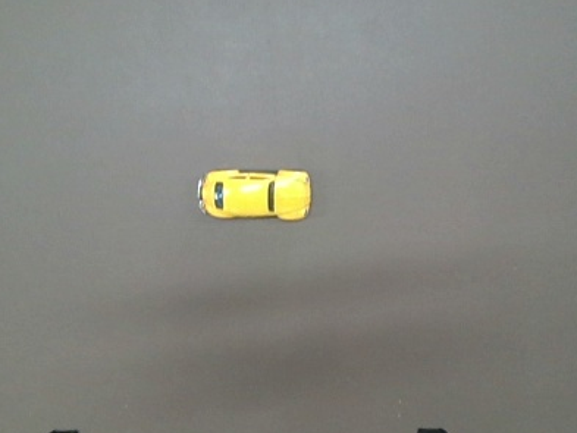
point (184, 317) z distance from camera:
58.4 centimetres
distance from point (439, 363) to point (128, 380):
32.6 centimetres
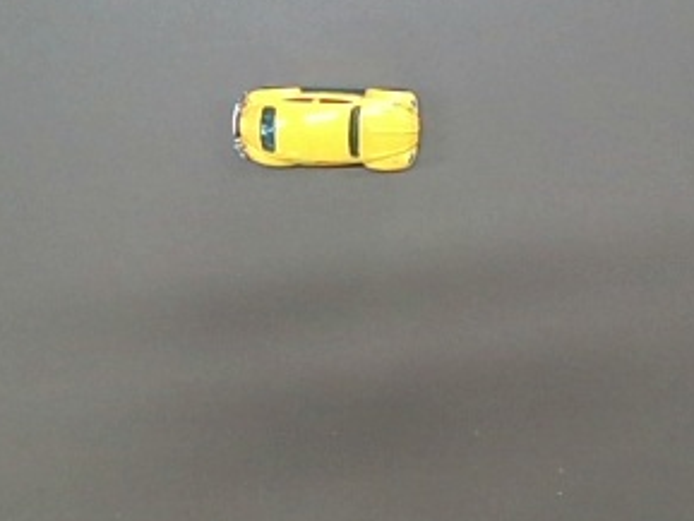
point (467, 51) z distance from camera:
54.7 centimetres
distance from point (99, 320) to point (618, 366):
32.7 centimetres
